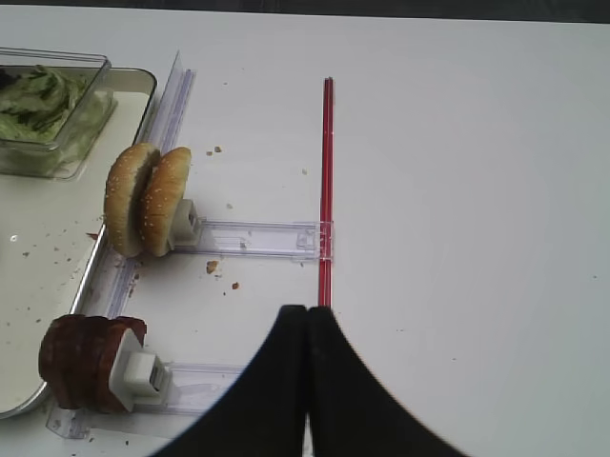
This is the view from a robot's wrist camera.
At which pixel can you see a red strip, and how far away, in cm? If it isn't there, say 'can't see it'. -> (326, 171), 45.3 centimetres
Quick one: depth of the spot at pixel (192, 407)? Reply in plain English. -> The distance between the lens and the spot at pixel (192, 407) is 32.0 centimetres.
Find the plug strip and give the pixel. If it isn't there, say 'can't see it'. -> can't see it
